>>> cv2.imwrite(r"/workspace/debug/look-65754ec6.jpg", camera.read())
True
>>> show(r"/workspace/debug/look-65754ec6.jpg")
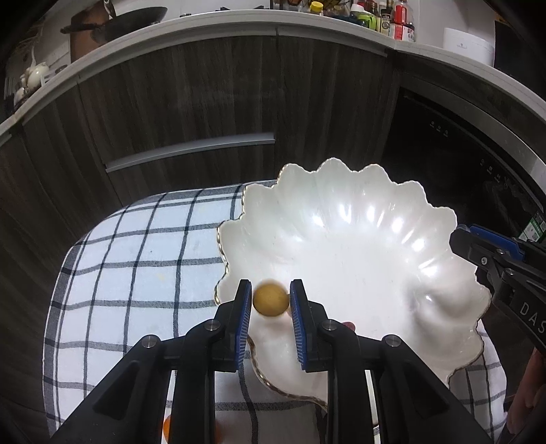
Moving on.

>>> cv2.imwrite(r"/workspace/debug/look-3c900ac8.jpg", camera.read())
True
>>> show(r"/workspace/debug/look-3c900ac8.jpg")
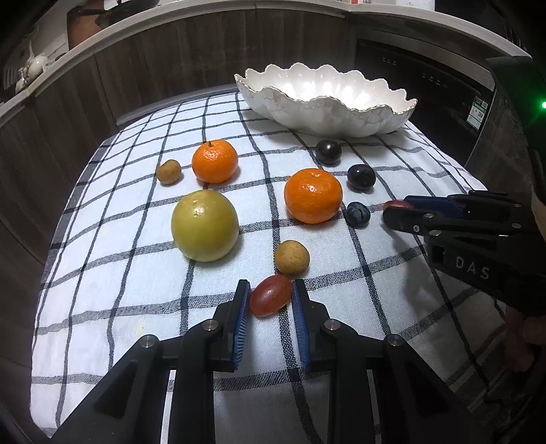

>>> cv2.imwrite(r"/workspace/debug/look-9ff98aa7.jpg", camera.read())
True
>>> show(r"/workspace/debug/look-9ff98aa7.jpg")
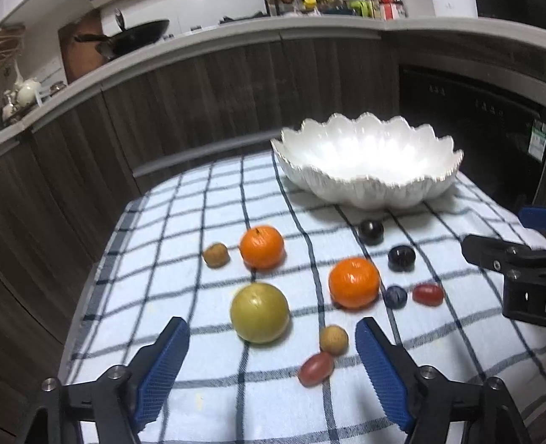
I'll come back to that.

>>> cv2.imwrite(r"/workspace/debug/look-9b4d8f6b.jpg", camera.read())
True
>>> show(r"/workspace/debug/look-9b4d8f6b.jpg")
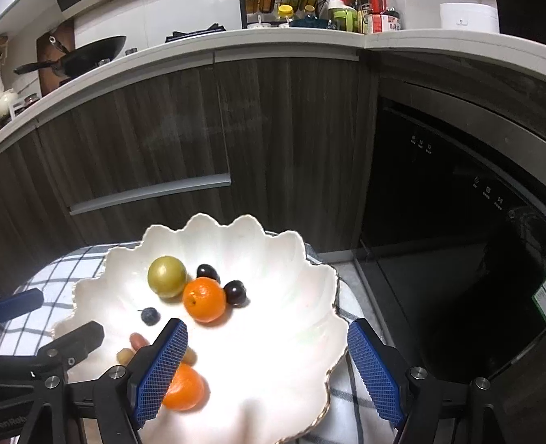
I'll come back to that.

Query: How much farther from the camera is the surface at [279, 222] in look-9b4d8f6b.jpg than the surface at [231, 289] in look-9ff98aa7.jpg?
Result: 22.0 inches.
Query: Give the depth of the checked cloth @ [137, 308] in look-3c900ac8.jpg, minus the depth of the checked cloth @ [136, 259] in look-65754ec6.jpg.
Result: -4.1 inches.
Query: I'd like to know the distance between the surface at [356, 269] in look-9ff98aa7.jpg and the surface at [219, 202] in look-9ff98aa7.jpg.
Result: About 10.0 inches.
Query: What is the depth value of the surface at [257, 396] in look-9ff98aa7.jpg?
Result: About 6.1 inches.
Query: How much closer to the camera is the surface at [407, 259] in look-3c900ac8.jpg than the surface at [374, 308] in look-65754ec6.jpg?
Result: 2.0 inches.
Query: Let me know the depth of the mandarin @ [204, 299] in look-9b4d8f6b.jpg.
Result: About 9.0 inches.
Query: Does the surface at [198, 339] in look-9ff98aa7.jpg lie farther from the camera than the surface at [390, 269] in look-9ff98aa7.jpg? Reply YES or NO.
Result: NO.
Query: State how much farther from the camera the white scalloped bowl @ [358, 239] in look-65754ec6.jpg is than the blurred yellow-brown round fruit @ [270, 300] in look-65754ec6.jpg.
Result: About 5.6 inches.
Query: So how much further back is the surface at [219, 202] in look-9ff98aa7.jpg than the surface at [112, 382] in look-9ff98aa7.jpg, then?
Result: About 13.2 inches.
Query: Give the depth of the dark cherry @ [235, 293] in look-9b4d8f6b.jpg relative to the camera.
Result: About 9.9 inches.
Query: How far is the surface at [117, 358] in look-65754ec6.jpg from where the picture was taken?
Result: About 5.6 inches.
